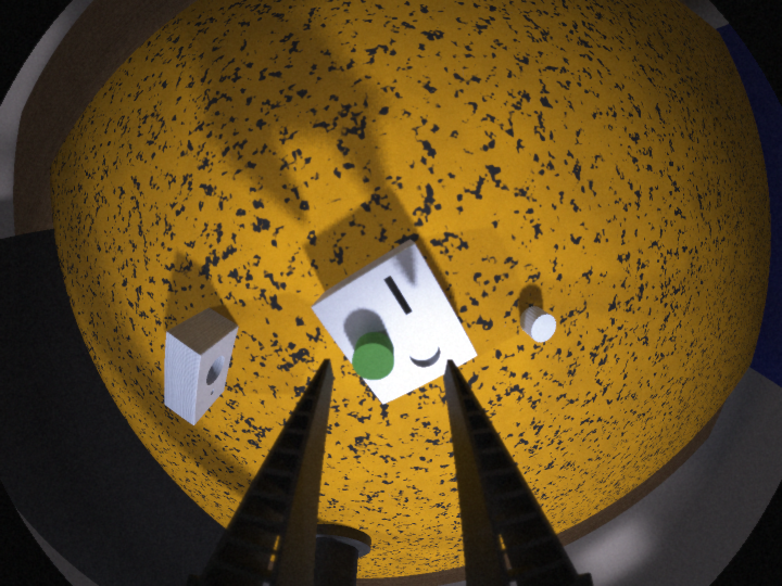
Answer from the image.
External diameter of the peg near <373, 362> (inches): 0.8
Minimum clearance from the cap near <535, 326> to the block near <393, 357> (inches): 1.7
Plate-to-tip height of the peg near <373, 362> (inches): 0.6
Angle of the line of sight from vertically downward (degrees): 15
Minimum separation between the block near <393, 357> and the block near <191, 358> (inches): 2.9
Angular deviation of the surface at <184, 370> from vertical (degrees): 90
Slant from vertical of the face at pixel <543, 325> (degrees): 90
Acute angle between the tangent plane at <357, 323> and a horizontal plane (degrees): 0
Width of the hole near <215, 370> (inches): 1.0
